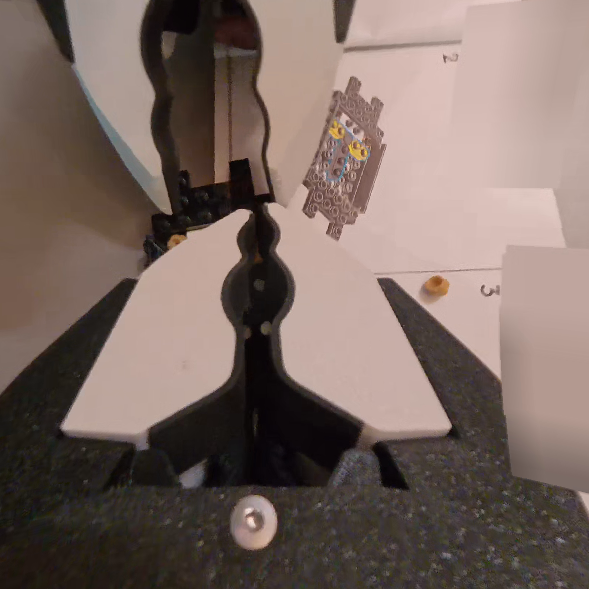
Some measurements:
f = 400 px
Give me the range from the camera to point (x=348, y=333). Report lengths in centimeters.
That's 8.4 cm.
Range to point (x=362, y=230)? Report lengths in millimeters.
Around 154 mm.
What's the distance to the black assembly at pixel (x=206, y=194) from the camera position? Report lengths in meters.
Depth: 0.149 m.
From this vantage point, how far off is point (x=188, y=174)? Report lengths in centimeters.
15.1 cm from the camera.
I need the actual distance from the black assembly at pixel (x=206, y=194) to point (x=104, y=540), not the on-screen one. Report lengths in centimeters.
They're about 12.0 cm apart.
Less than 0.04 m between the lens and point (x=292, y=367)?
nope
